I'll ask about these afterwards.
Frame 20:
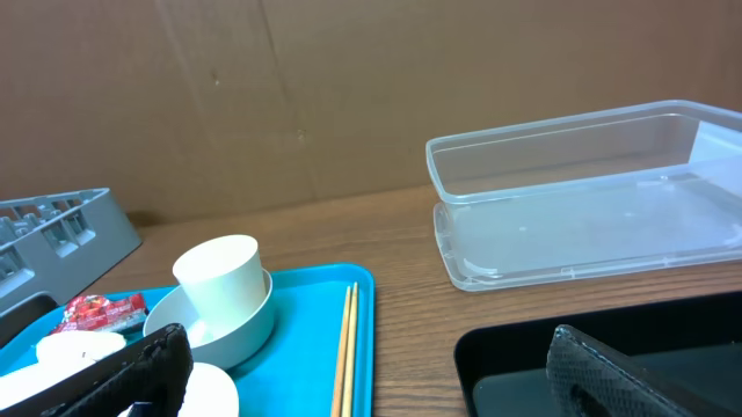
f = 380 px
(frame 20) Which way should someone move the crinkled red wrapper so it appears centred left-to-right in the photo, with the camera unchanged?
right
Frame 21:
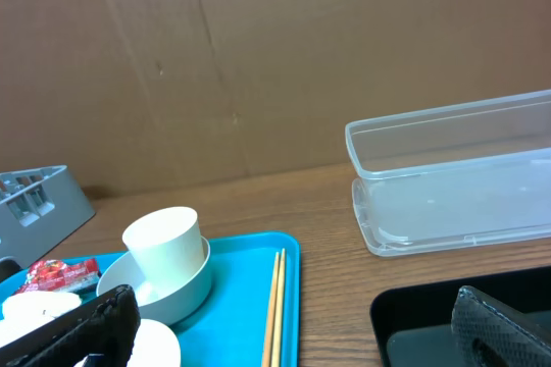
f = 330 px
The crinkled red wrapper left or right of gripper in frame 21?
left
